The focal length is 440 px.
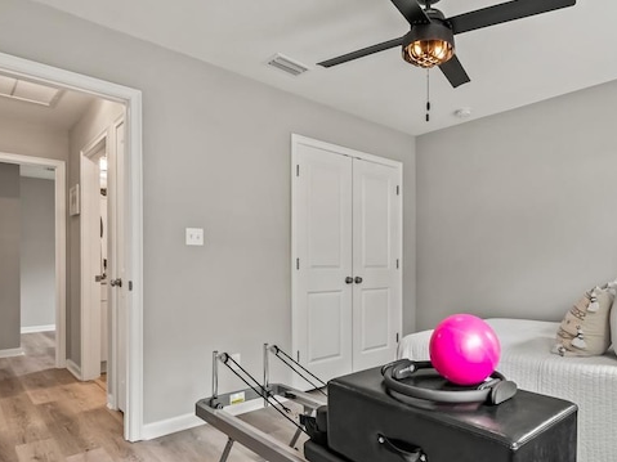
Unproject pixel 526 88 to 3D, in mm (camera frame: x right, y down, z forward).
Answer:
(1674, -1093, 3339)

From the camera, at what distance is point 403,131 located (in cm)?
450

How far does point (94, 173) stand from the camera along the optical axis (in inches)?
167

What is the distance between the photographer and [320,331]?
3671 millimetres

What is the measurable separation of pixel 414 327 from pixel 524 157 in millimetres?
1960

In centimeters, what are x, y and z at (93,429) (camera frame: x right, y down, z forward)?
(-139, 129, 287)

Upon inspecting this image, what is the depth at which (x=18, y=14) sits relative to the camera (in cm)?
243

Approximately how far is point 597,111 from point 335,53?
6.76 ft

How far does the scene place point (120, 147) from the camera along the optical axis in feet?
10.8

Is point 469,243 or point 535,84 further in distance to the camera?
point 469,243

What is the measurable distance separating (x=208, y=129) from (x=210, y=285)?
3.50 feet

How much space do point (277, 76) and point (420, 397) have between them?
2808 millimetres

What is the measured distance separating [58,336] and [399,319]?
3.46 m

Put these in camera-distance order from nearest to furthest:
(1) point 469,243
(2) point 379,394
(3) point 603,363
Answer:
(2) point 379,394 → (3) point 603,363 → (1) point 469,243

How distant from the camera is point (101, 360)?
168 inches

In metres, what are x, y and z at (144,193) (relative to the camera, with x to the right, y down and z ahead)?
(-1.00, -0.22, 2.81)

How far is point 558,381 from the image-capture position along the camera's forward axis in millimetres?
1922

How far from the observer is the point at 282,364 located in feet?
11.2

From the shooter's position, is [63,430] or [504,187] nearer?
[63,430]

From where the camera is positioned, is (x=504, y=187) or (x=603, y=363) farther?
(x=504, y=187)

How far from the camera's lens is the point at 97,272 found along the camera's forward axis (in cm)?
420

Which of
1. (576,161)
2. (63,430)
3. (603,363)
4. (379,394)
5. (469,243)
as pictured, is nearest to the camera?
(379,394)

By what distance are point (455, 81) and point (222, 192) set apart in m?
1.68
